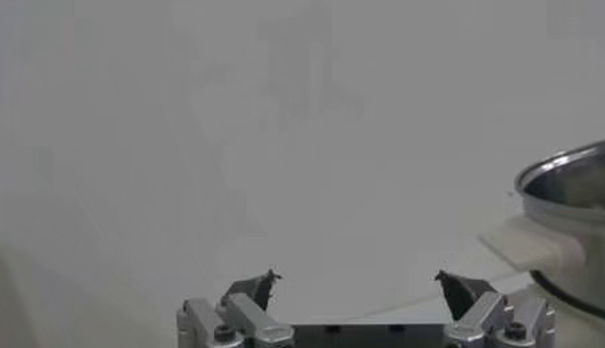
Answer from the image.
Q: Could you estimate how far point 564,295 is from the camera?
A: 29.0 centimetres.
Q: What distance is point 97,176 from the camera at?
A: 63.7 centimetres.
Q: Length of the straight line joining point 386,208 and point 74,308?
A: 49.2 centimetres.
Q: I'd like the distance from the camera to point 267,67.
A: 61.2 centimetres.
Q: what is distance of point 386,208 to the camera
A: 65.6 centimetres.
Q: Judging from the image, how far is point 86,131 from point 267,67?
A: 26.3 centimetres.
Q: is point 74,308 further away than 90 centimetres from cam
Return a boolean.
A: False
